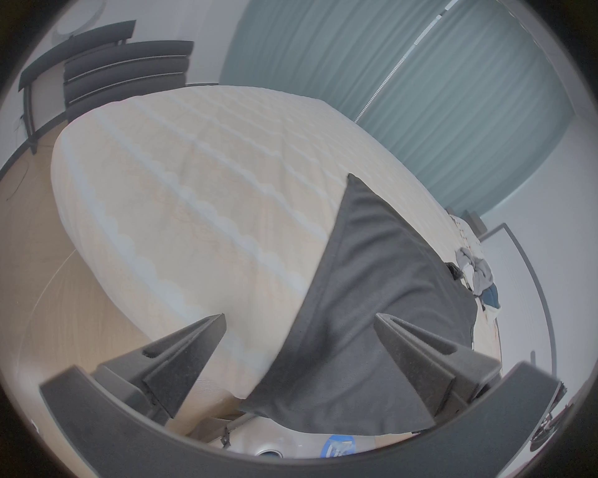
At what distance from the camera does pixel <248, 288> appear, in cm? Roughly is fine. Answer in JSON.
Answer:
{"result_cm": 13}
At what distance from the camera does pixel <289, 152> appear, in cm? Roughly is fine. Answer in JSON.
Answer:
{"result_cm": 27}
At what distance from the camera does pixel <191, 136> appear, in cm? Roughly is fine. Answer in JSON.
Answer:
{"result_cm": 18}
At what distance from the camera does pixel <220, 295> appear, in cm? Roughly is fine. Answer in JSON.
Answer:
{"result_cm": 11}
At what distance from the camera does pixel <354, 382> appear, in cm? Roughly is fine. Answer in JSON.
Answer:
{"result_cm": 12}
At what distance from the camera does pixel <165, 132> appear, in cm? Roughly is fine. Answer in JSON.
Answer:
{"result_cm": 16}
